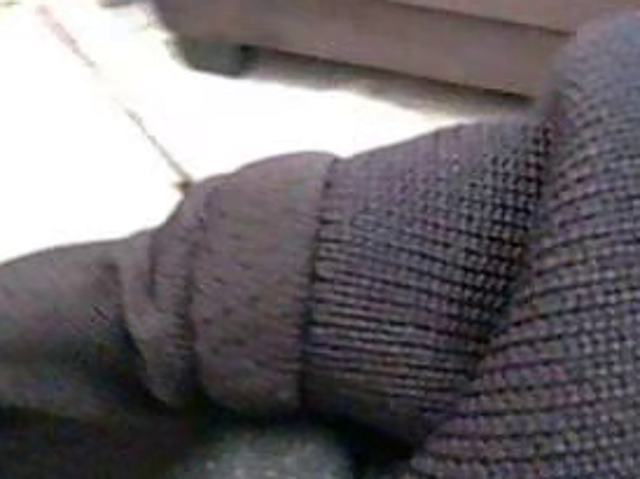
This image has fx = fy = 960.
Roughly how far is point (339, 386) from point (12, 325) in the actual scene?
3.0 centimeters
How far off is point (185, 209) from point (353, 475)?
2.5 centimeters
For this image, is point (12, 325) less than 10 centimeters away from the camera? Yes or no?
yes
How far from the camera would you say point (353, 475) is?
7.0 centimeters
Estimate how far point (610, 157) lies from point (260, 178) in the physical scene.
2.7 centimeters
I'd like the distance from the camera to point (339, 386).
6.7 centimeters
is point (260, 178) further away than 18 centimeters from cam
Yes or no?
no
